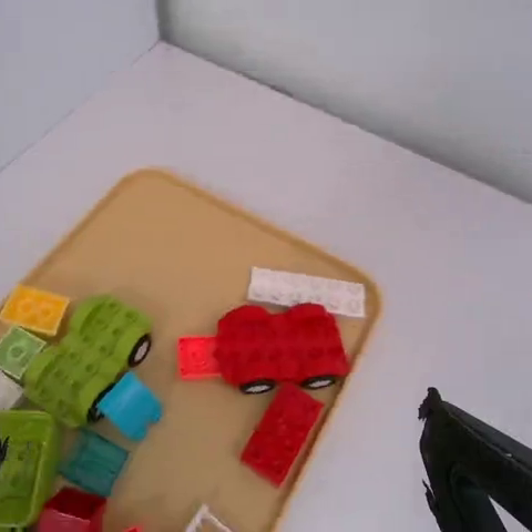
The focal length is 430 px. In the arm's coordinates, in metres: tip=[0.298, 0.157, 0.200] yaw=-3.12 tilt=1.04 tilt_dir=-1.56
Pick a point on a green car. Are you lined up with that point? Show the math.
Green car: at (90, 357)
Where the gripper would land if lowered vertically: (210, 509)
Error right in the image ≈ -0.087 m
Error up in the image ≈ 0.097 m
Image right, in the arm's axes = (cos(yaw), sin(yaw)) = (cos(-3.12), sin(-3.12)) = (-1.000, -0.022)
Image up, in the arm's axes = (-sin(yaw), cos(yaw)) = (0.022, -1.000)
Move = error right × image right + error up × image up = -0.087 × (-1.000, -0.022) + 0.097 × (0.022, -1.000) = (0.089, -0.095) m
Target = tip + move = (0.298, 0.157) + (0.089, -0.095) = (0.387, 0.062) m
Length of the move = √(0.089² + (-0.095)²) = 0.130 m
Lined up (within 0.02 m)? 0.130 ≥ 0.02, so no
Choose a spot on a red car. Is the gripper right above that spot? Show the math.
Red car: at (280, 348)
Where the gripper would land if lowered vertically: (210, 509)
Error right in the image ≈ 0.052 m
Error up in the image ≈ 0.102 m
Image right, in the arm's axes = (cos(yaw), sin(yaw)) = (cos(-3.12), sin(-3.12)) = (-1.000, -0.022)
Image up, in the arm's axes = (-sin(yaw), cos(yaw)) = (0.022, -1.000)
Move = error right × image right + error up × image up = 0.052 × (-1.000, -0.022) + 0.102 × (0.022, -1.000) = (-0.050, -0.103) m
Target = tip + move = (0.298, 0.157) + (-0.050, -0.103) = (0.248, 0.054) m
Length of the move = √((-0.050)² + (-0.103)²) = 0.114 m
Lined up (within 0.02 m)? 0.114 ≥ 0.02, so no
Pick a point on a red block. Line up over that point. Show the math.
Red block: at (285, 436)
Where the gripper would land if lowered vertically: (210, 509)
Error right in the image ≈ 0.051 m
Error up in the image ≈ 0.043 m
Image right, in the arm's axes = (cos(yaw), sin(yaw)) = (cos(-3.12), sin(-3.12)) = (-1.000, -0.022)
Image up, in the arm's axes = (-sin(yaw), cos(yaw)) = (0.022, -1.000)
Move = error right × image right + error up × image up = 0.051 × (-1.000, -0.022) + 0.043 × (0.022, -1.000) = (-0.050, -0.044) m
Target = tip + move = (0.298, 0.157) + (-0.050, -0.044) = (0.248, 0.113) m
Length of the move = √((-0.050)² + (-0.044)²) = 0.067 m
Lined up before the move (within 0.02 m)? 0.067 ≥ 0.02, so no
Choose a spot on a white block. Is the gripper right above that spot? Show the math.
White block: at (305, 293)
Where the gripper would land if lowered vertically: (210, 509)
Error right in the image ≈ 0.080 m
Error up in the image ≈ 0.157 m
Image right, in the arm's axes = (cos(yaw), sin(yaw)) = (cos(-3.12), sin(-3.12)) = (-1.000, -0.022)
Image up, in the arm's axes = (-sin(yaw), cos(yaw)) = (0.022, -1.000)
Move = error right × image right + error up × image up = 0.080 × (-1.000, -0.022) + 0.157 × (0.022, -1.000) = (-0.077, -0.159) m
Target = tip + move = (0.298, 0.157) + (-0.077, -0.159) = (0.221, -0.002) m
Length of the move = √((-0.077)² + (-0.159)²) = 0.177 m
Lined up (within 0.02 m)? 0.177 ≥ 0.02, so no
